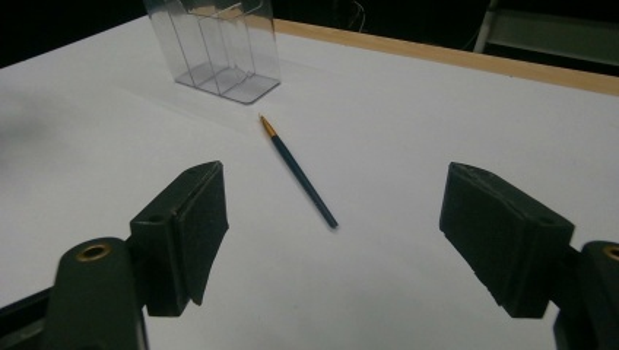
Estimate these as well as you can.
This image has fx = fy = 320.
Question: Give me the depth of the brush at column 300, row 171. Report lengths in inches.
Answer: Approximately 9.6 in.

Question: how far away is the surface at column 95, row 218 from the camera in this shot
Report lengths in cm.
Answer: The camera is 23.1 cm from the surface at column 95, row 218.

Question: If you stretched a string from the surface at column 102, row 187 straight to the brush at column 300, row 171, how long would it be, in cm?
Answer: Around 16.0 cm, point to point.

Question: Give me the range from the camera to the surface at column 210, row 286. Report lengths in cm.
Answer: Roughly 18.6 cm.

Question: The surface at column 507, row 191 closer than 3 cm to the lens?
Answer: nope

